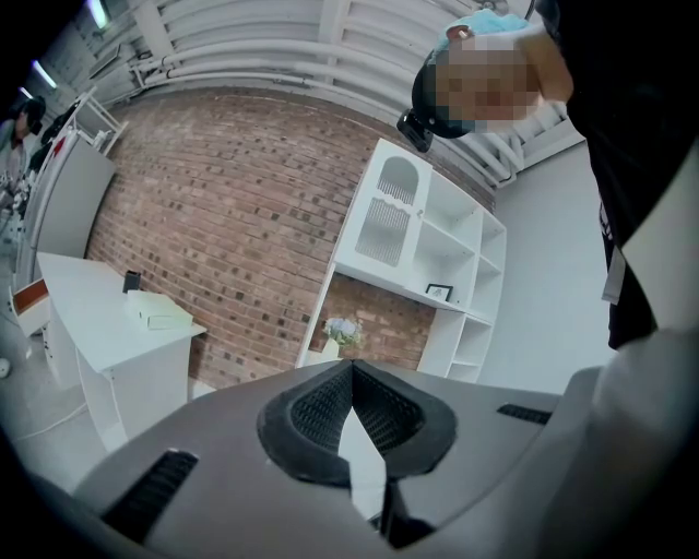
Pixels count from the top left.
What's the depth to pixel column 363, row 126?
Approximately 96.4 cm.
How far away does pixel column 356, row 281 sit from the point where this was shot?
Approximately 90.1 cm.
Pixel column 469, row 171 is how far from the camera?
Approximately 119.0 cm.
